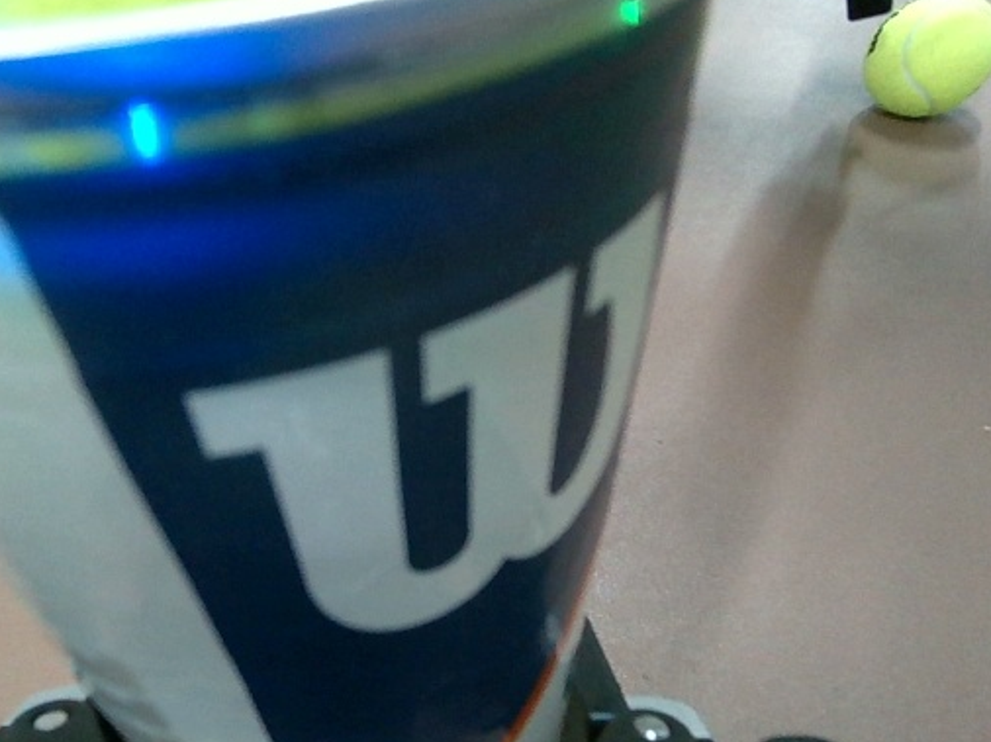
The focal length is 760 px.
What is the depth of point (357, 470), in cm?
6.7
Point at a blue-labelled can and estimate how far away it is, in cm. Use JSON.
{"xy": [243, 300], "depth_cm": 5.9}
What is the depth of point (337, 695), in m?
0.078
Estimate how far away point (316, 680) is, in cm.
7.6
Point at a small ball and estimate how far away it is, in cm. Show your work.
Location: (935, 49)
Edge pixels: (893, 13), (972, 92)
Apparent size = √((972 - 893)² + (92 - 13)²) = 112 px
Actual size ≈ 6.3 cm
Depth = focal length × actual size / apparent size = 760 × 6.3 / 112 = 42.8 cm
